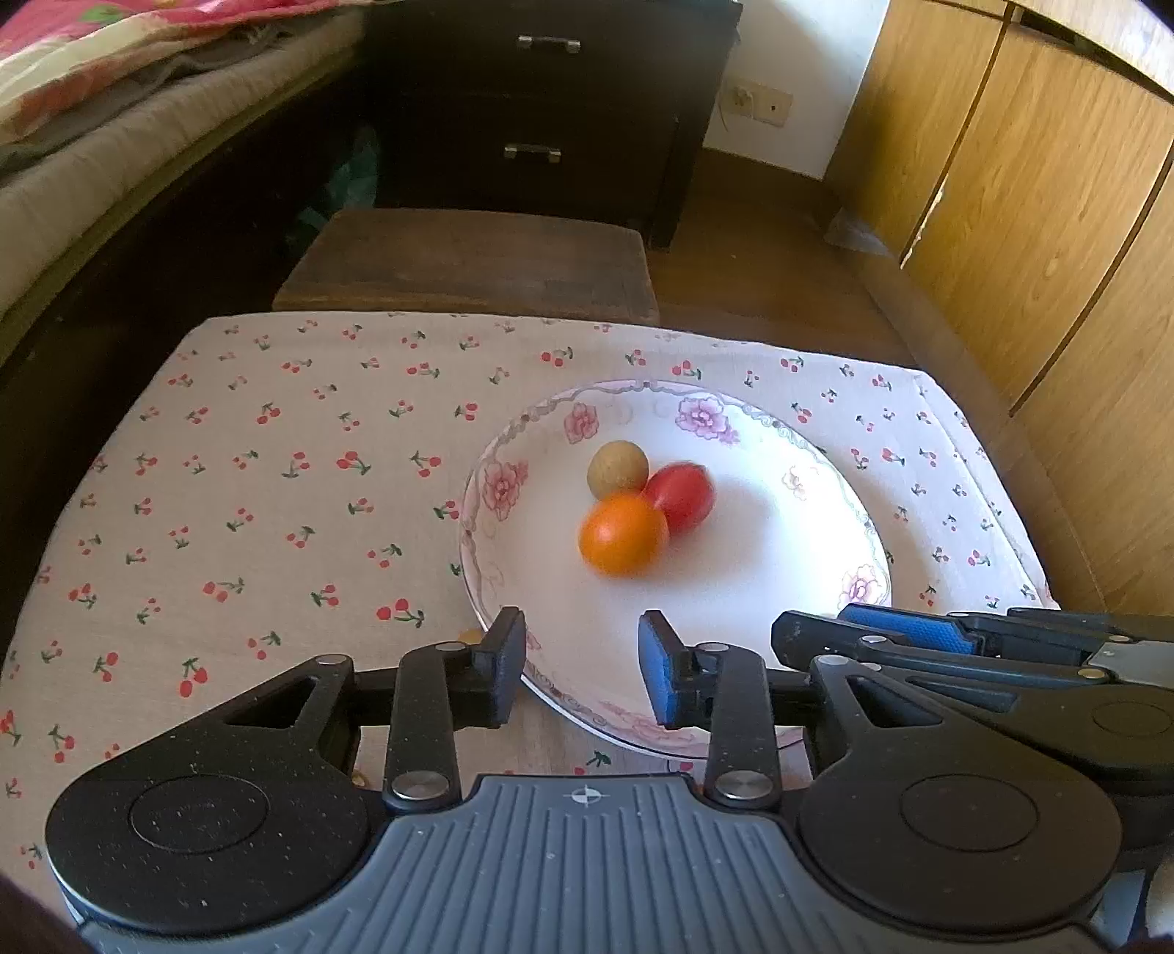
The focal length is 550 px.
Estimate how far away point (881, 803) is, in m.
0.051
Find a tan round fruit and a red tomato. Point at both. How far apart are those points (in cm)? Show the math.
Tan round fruit: at (618, 468), depth ≈ 24.0 cm
Red tomato: at (683, 497), depth ≈ 22.9 cm
Gap across the image ≈ 2.9 cm
Depth gap = 24.0 - 22.9 = 1.1 cm
Distance = √(gap across the image² + depth gap²) = √(2.9² + 1.1²) = 3.1 cm
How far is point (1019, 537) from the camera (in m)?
0.288
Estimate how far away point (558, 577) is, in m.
0.224
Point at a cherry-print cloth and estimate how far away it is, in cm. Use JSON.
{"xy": [279, 470], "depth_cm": 24.1}
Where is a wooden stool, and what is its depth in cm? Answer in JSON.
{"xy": [470, 257], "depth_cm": 38.0}
